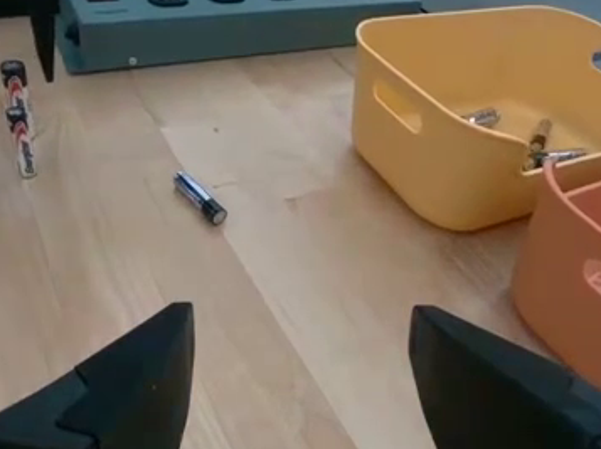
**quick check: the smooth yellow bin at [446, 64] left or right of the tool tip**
right

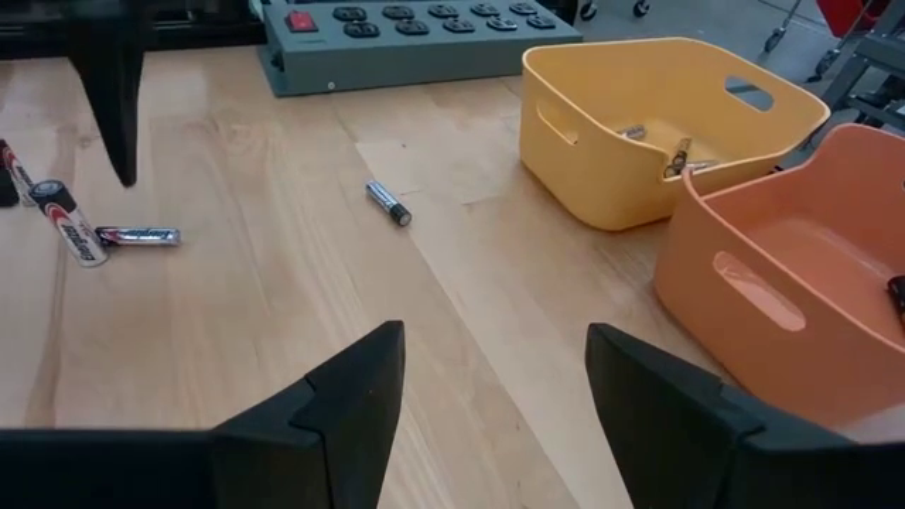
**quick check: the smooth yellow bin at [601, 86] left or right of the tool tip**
right

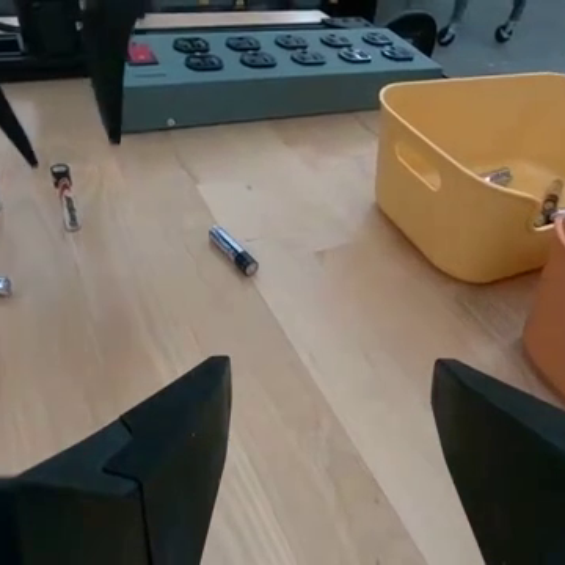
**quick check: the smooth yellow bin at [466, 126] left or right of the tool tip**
right

